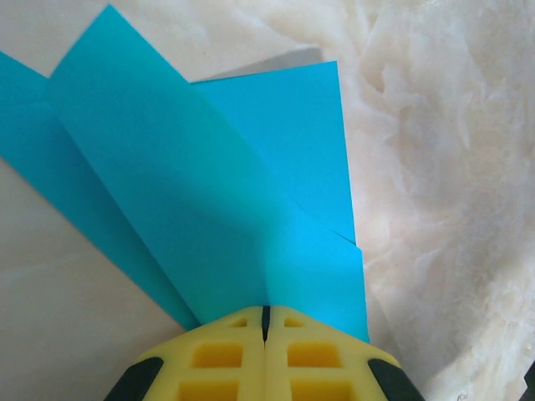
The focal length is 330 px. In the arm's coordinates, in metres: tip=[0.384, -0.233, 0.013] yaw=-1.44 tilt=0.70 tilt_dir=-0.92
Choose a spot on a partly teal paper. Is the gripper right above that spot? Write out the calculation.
Partly teal paper: pixel (232, 241)
Spot straight below the gripper: (261, 321)
Offset right in the image ≈ -0.010 m
Offset up in the image ≈ 0.024 m
Image right, in the arm's axes = (cos(yaw), sin(yaw)) = (cos(-1.44), sin(-1.44)) = (0.130, -0.991)
Image up, in the arm's axes = (-sin(yaw), cos(yaw)) = (0.991, 0.130)
Move = offset right × image right + offset up × image up = -0.010 × (0.130, -0.991) + 0.024 × (0.991, 0.130) = (0.022, 0.013) m
Target = tip + move = (0.384, -0.233) + (0.022, 0.013) = (0.406, -0.220) m
Length of the move = √(0.022² + 0.013²) = 0.026 m
Lined up (within 0.02 m)? 0.026 ≥ 0.02, so no
